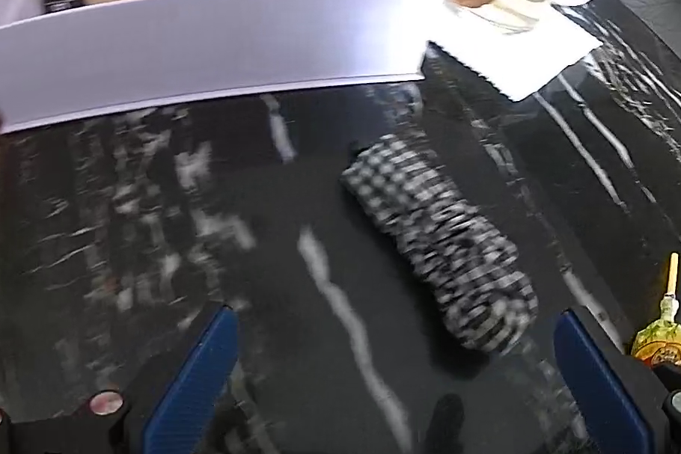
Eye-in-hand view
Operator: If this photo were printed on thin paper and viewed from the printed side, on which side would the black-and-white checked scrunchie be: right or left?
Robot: Right.
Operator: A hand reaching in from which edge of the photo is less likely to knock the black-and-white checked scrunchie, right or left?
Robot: Left.
